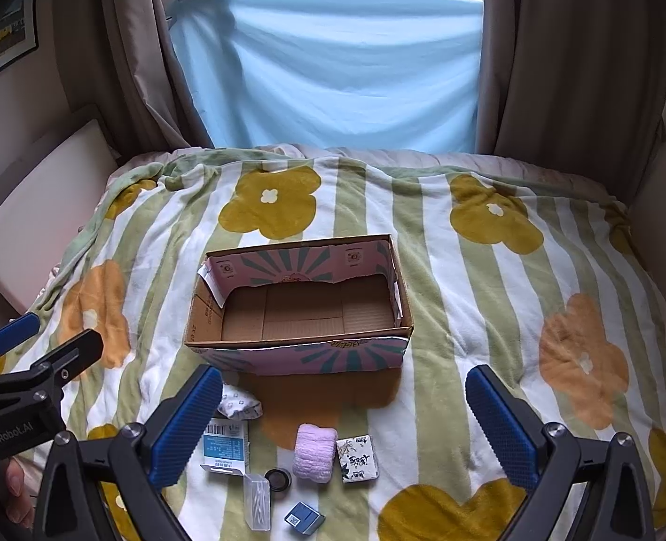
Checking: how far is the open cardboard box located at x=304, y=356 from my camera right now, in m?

Maybe 0.381 meters.

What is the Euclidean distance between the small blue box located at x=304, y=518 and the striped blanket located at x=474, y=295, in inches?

18.2 inches

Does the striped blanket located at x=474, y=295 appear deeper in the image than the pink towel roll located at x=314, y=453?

yes

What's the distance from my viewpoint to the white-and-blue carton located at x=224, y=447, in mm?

Around 339 millimeters.

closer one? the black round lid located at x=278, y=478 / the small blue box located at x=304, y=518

The small blue box is the nearer one.

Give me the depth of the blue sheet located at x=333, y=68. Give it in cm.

Depth: 82.6 centimeters.

